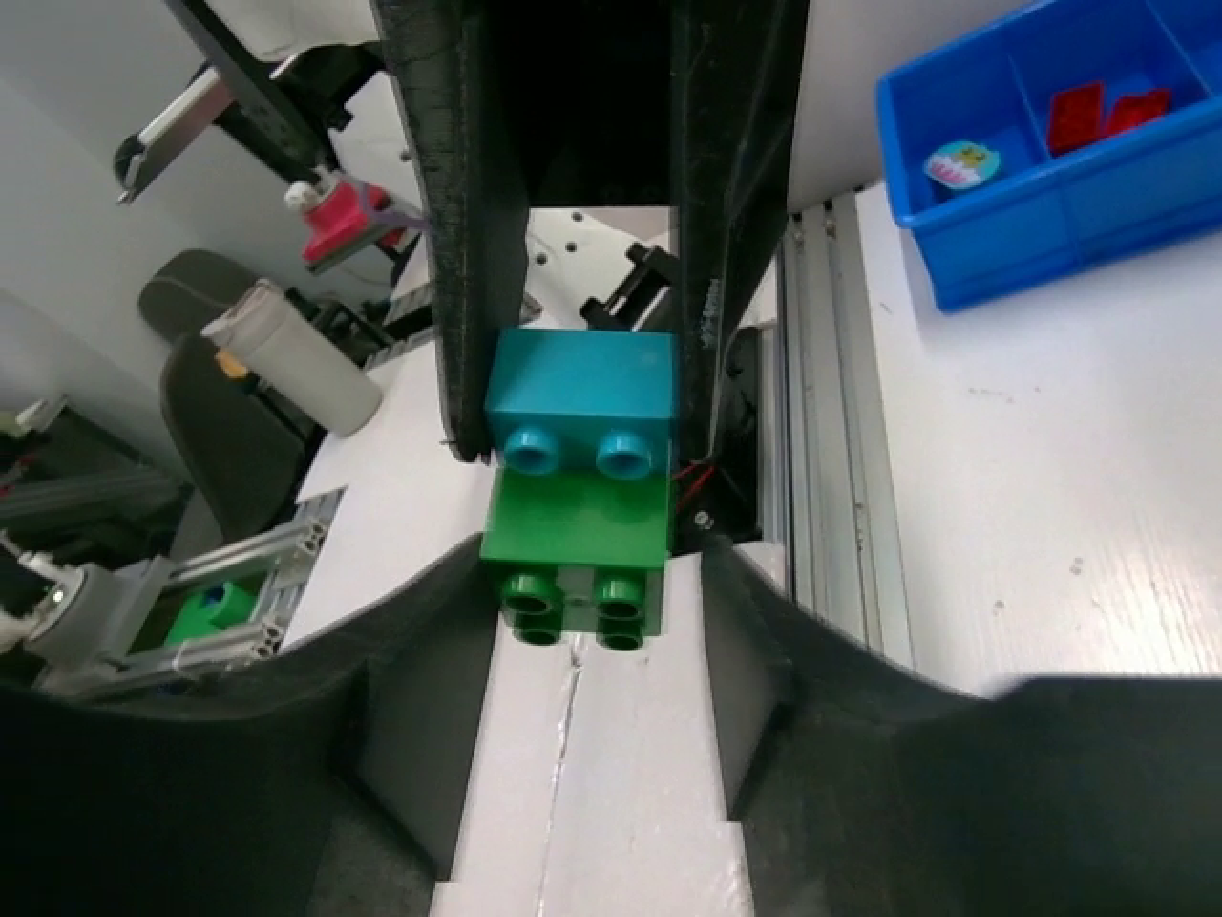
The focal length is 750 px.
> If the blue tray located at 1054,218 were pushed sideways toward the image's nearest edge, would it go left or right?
Right
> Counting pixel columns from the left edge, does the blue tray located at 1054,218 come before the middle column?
No
